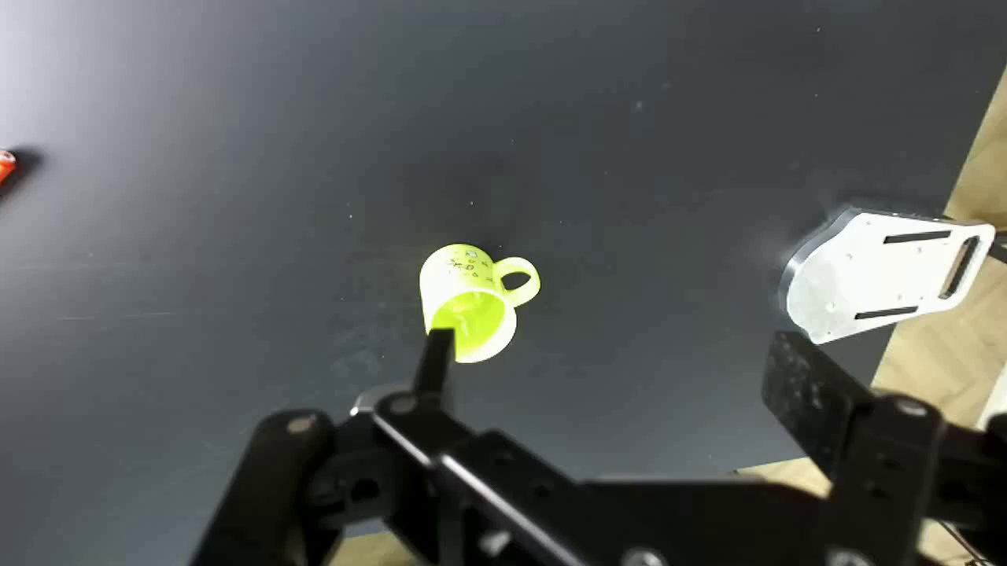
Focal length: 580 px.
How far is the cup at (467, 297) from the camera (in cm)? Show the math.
True size ≈ 11.6 cm
Opposite edges: (420, 270), (515, 324)
Size in the image = √((515 − 420)² + (324 − 270)²) = 109 px
Distance = focal length × true size / size in the image = 580 × 11.6 / 109 = 61.7 cm
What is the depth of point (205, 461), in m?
0.686
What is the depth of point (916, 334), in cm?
201.0
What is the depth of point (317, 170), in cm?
54.3
